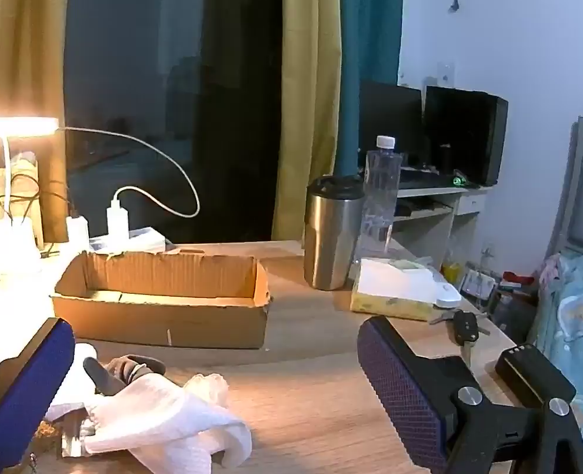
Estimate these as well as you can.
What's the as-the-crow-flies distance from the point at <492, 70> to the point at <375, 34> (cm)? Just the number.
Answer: 76.9
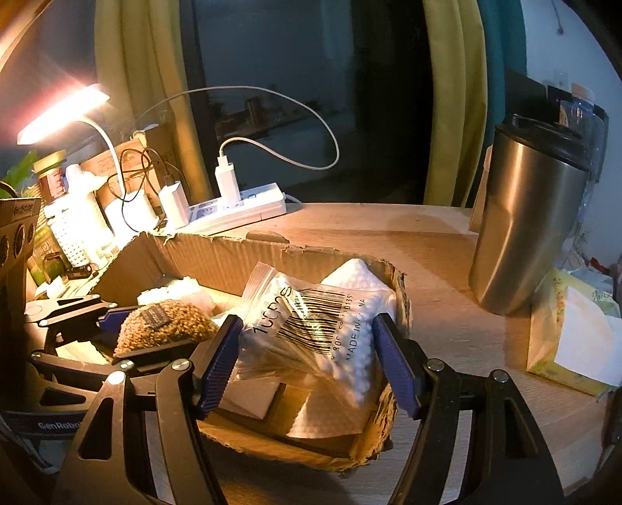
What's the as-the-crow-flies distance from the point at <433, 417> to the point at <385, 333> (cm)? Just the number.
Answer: 5.0
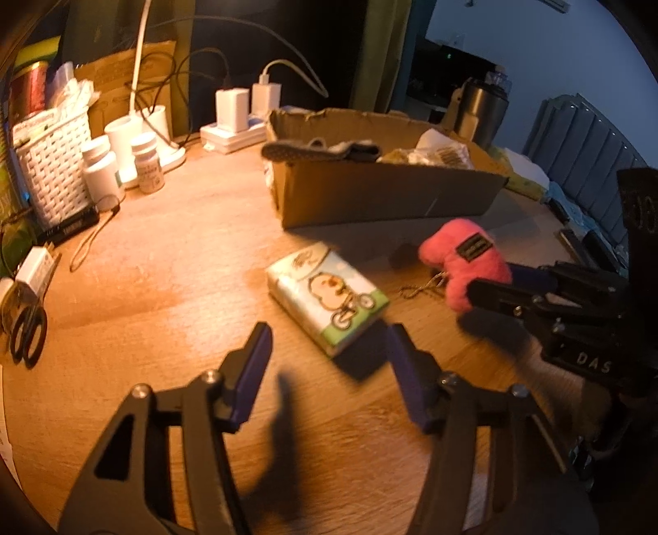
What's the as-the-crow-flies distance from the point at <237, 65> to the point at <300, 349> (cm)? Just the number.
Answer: 70.1
